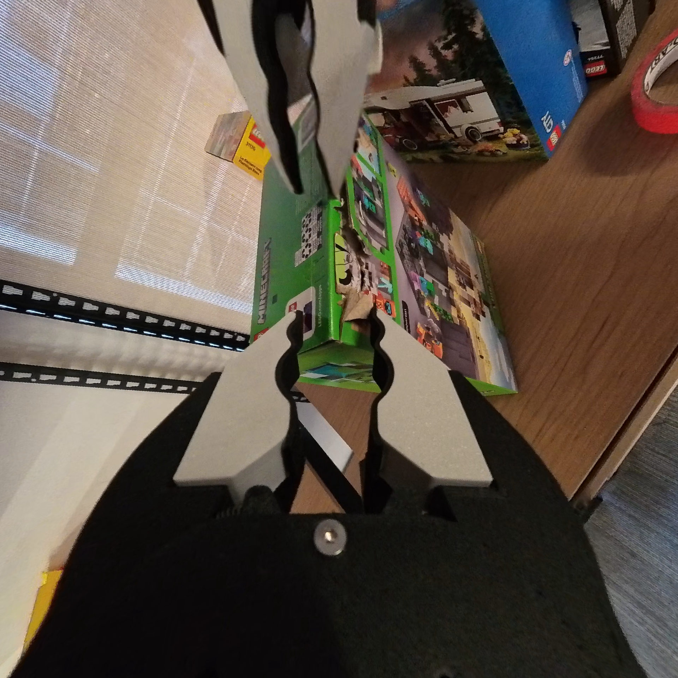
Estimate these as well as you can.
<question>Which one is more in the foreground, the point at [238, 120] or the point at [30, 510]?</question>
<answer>The point at [238, 120].</answer>
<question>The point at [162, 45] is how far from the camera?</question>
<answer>426 mm.</answer>
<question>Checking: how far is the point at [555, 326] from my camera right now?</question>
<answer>291 mm.</answer>
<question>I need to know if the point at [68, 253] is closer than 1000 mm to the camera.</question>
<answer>Yes.</answer>
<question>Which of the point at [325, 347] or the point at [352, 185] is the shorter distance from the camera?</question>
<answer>The point at [325, 347].</answer>
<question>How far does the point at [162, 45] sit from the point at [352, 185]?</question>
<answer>508 mm.</answer>
